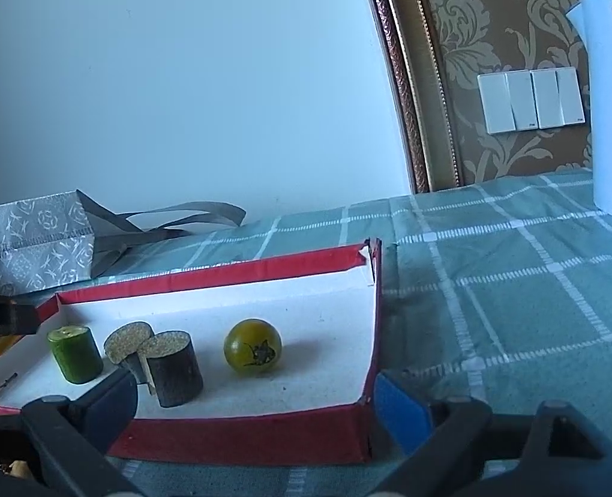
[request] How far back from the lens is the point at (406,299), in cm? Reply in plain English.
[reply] Relative to the camera, the point at (406,299) sits at a depth of 32.2 cm.
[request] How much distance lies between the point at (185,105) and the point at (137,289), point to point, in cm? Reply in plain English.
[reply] The point at (185,105) and the point at (137,289) sit about 46.0 cm from each other.
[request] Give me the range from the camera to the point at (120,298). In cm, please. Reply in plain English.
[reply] The estimated depth of the point at (120,298) from the camera is 39.4 cm.
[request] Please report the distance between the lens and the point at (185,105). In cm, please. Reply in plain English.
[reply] Relative to the camera, the point at (185,105) sits at a depth of 74.2 cm.
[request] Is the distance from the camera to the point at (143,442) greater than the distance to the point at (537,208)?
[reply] No
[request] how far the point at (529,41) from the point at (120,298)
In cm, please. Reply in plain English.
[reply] From the point at (529,41) to the point at (120,298) it is 66.0 cm.
